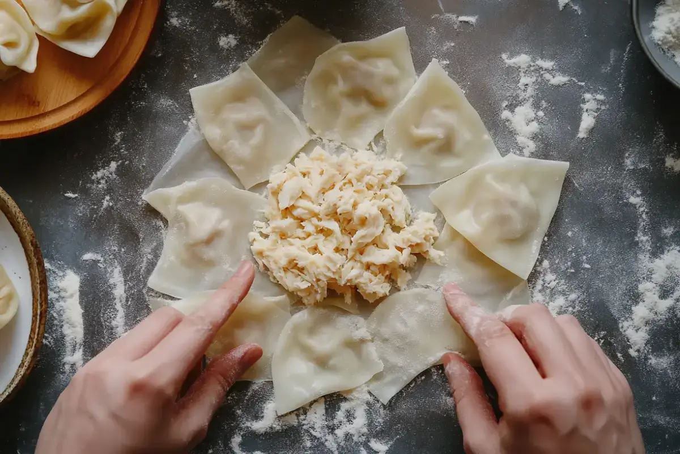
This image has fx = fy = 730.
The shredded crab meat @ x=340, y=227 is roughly 0.114 meters across.
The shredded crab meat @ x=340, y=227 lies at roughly 0.451 meters from the camera.
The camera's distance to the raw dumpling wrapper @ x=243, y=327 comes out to 0.461 meters.
